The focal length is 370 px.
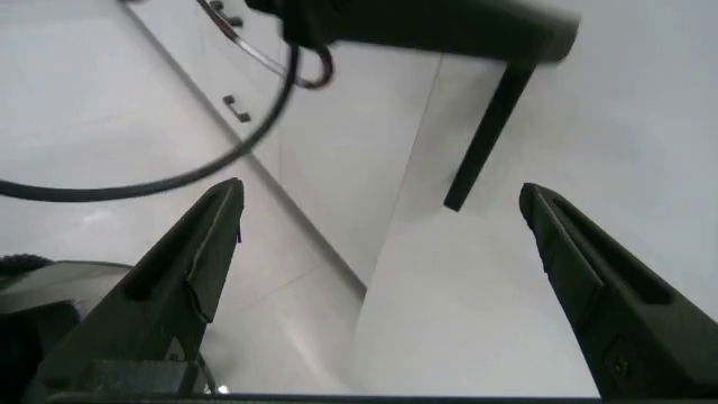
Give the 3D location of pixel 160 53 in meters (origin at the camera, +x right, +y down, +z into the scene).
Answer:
(-0.735, -0.542, 1.359)

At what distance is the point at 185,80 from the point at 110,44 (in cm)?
37.8

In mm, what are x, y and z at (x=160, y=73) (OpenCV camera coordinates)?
(-688, -437, 1273)

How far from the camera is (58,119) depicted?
1.062 metres

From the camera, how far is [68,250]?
31.55 inches

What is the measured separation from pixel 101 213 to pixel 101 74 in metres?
0.627

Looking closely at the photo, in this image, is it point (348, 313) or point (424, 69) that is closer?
point (424, 69)

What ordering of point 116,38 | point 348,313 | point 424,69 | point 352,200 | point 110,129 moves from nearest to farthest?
point 424,69, point 352,200, point 348,313, point 110,129, point 116,38

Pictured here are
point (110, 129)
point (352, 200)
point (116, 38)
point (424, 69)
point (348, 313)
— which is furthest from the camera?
point (116, 38)

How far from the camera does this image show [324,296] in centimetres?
80.4

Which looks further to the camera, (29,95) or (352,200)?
(29,95)

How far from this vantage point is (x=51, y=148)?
0.986 m

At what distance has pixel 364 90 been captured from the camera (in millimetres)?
473

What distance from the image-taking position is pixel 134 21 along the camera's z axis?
148.5 cm

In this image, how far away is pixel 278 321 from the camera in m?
0.753

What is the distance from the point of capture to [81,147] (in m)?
1.002

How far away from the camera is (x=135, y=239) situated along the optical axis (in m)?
0.837

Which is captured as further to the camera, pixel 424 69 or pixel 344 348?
pixel 344 348

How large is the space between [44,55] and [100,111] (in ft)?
1.328

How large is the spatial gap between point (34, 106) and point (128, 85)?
0.847ft

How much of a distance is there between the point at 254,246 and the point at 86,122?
0.674 metres

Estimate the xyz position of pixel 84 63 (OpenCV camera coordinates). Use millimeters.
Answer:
(-944, -467, 1255)

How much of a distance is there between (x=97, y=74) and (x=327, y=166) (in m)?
1.081
